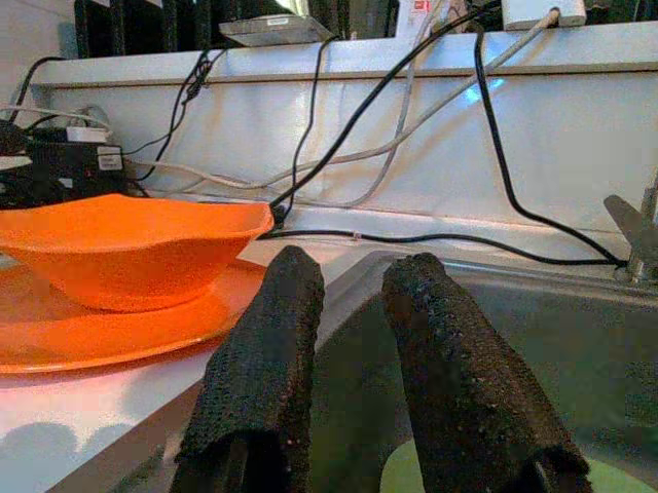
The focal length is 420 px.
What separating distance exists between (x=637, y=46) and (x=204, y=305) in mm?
450

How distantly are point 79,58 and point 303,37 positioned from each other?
45.3cm

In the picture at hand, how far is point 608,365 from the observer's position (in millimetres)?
368

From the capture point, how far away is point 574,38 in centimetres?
39.8

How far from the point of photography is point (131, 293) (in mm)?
251

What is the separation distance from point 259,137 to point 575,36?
37.7 centimetres

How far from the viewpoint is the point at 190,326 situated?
10.13 inches

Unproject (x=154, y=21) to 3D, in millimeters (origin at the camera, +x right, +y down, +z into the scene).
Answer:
(-293, -370, 687)

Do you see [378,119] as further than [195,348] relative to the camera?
Yes

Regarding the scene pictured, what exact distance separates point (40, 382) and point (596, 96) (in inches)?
20.32

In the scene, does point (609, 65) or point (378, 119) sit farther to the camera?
point (378, 119)

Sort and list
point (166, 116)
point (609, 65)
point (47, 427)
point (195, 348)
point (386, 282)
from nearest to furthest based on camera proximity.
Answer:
point (386, 282) → point (47, 427) → point (195, 348) → point (609, 65) → point (166, 116)

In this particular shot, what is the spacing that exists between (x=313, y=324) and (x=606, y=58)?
0.456 metres

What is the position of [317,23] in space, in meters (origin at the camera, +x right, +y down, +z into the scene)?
(-0.014, -0.251, 0.471)

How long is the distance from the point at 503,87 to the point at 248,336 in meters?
0.459

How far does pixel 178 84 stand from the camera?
60.1 cm

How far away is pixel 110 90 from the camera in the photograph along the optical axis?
2.160 ft

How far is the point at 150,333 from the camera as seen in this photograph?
9.71 inches

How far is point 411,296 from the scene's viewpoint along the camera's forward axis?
0.088m

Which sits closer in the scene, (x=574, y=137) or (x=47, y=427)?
(x=47, y=427)

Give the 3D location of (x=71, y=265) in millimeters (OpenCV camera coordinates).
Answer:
(-137, 13, 218)

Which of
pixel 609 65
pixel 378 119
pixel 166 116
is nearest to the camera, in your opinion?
pixel 609 65

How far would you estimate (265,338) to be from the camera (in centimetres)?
6.7
